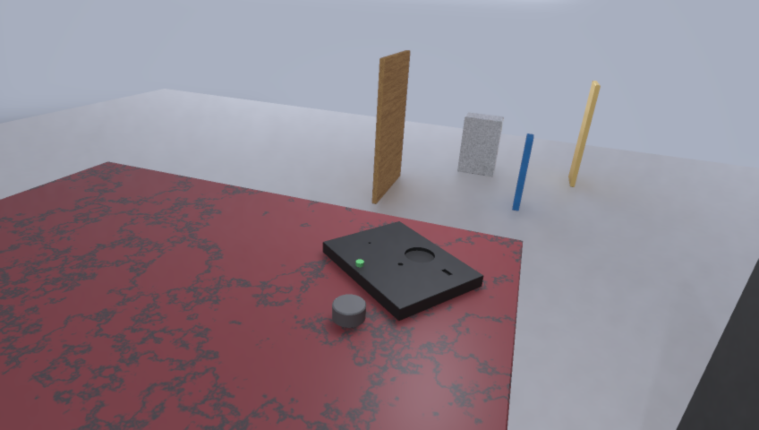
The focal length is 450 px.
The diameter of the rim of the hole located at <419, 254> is 4.5 centimeters.
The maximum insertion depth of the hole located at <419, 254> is 0.6 centimeters.
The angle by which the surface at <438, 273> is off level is 1°.
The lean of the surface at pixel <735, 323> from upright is 0°.
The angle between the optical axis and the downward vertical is 65°.
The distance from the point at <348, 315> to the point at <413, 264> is 14.9 centimeters.
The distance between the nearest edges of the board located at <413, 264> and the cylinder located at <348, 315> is 2.9 centimeters.
